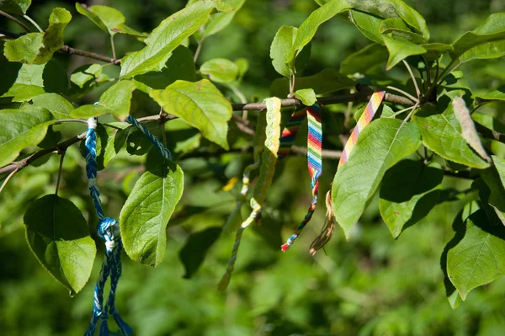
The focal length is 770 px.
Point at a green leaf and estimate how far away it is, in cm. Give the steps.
Location: (369, 167)
Endpoints: (335, 219), (401, 121)
Apparent size = sqrt((401 - 335)**2 + (219 - 121)**2) = 118 px
Real size ~ 7.0 cm
Depth = focal length * real size / apparent size = 770 * 7.0 / 118 = 45.7 cm
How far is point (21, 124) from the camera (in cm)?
45.1
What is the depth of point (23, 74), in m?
0.519
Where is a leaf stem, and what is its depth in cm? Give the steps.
Location: (60, 169)
Endpoints: (56, 195), (65, 148)
Apparent size = sqrt((65 - 56)**2 + (195 - 148)**2) = 48 px
Real size ~ 3.0 cm
Depth = focal length * real size / apparent size = 770 * 3.0 / 48 = 48.1 cm
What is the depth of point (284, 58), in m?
0.522
